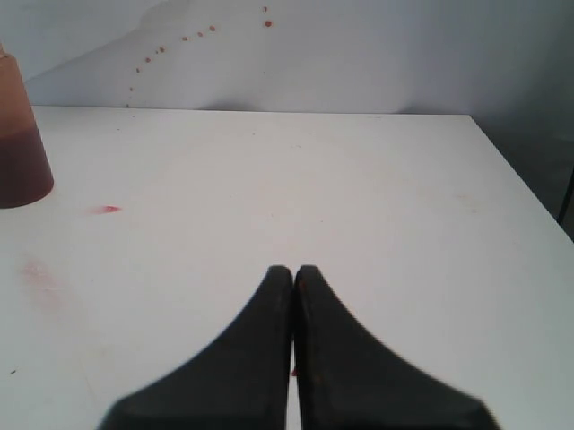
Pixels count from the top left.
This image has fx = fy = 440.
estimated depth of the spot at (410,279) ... 0.394 metres
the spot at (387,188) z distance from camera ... 0.529 metres
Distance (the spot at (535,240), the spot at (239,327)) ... 0.446 metres
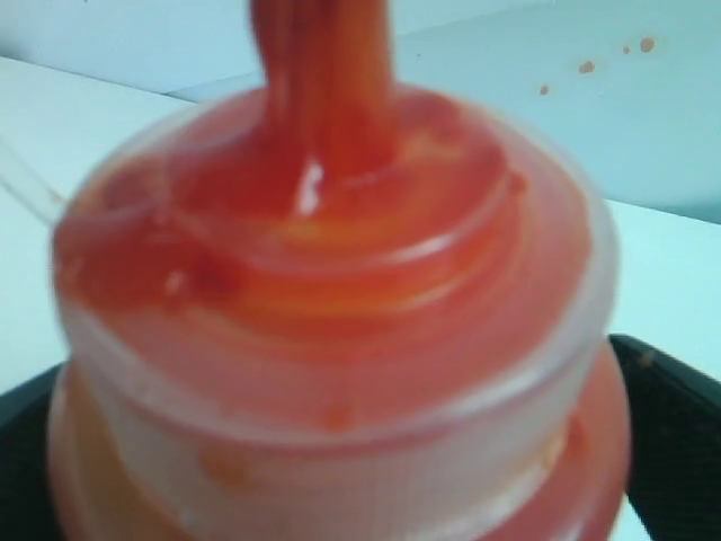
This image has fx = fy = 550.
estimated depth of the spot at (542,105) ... 0.326 metres
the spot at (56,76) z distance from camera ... 0.456 metres
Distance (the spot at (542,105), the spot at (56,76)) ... 0.381 metres
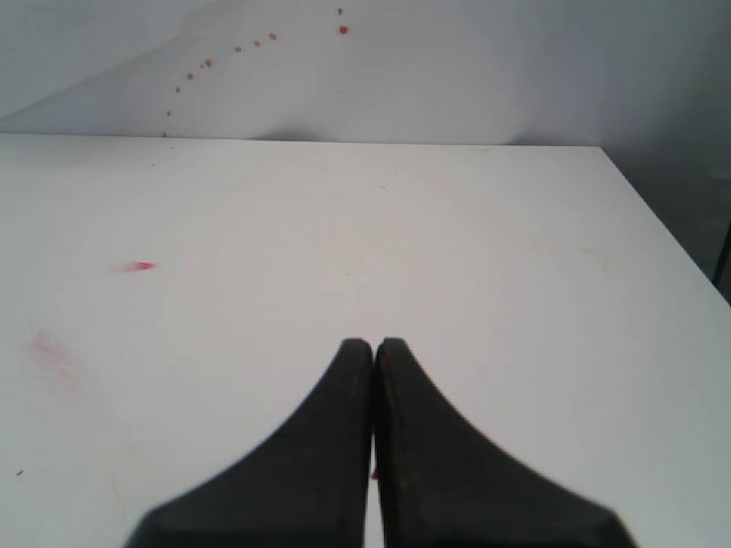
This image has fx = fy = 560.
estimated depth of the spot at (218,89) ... 0.699 metres
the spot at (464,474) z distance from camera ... 0.066 metres
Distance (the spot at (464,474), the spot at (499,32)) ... 0.677 metres
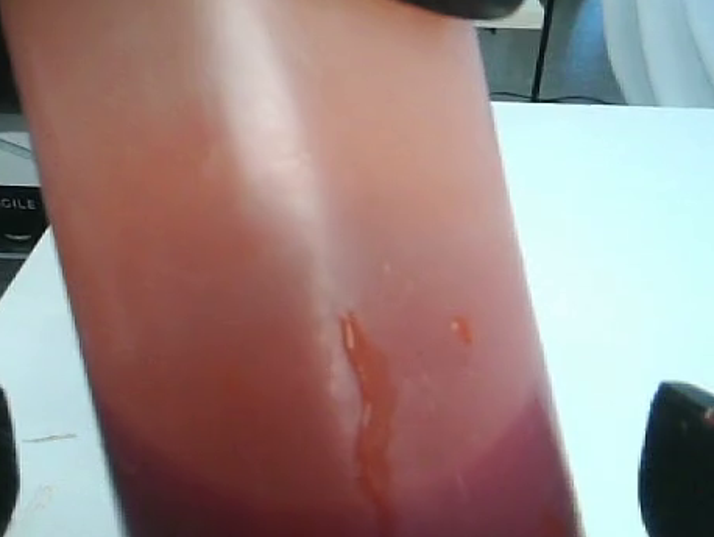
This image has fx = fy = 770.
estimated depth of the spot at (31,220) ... 1.846 metres
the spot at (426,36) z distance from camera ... 0.093 metres
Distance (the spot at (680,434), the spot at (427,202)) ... 0.044 metres
